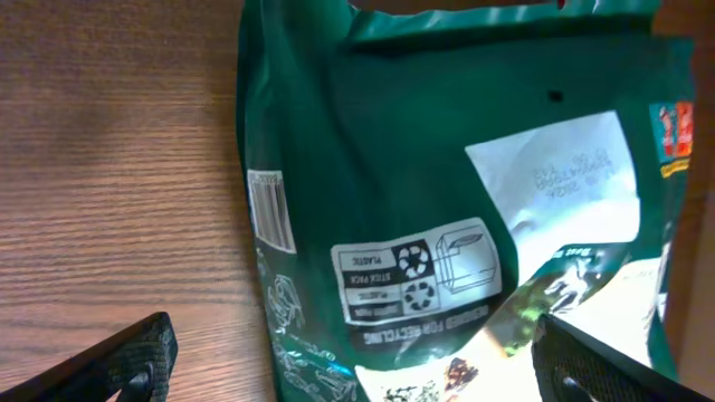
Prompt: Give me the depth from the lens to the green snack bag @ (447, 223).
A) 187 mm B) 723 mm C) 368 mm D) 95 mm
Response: D

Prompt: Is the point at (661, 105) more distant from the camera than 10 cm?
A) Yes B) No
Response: A

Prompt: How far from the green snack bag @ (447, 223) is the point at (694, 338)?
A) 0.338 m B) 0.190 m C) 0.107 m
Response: A

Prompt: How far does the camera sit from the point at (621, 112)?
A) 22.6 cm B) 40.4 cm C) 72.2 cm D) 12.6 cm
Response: D

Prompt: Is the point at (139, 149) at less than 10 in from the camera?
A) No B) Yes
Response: B

